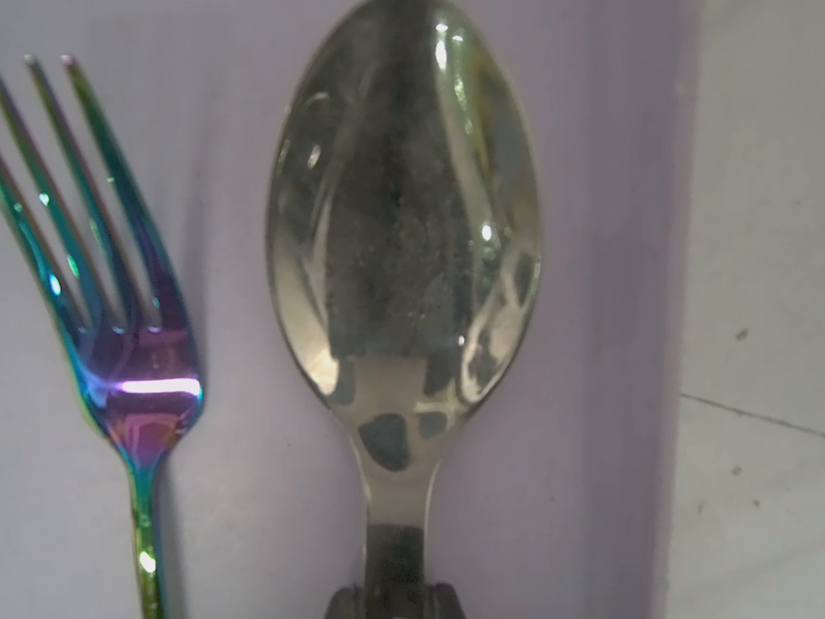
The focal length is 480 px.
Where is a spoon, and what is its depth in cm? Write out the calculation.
Position in the image: (405, 214)
Opposite edges: (277, 318), (519, 342)
Apparent span = √((519 − 277)² + (342 − 318)²) = 243 px
Physical span ≈ 4.1 cm
Depth = focal length × physical span ÷ apparent span = 480 × 4.1 ÷ 243 = 8.1 cm
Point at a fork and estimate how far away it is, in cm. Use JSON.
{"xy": [128, 342], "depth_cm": 8.4}
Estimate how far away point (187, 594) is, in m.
0.093
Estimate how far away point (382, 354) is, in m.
0.080
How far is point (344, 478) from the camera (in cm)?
9.0
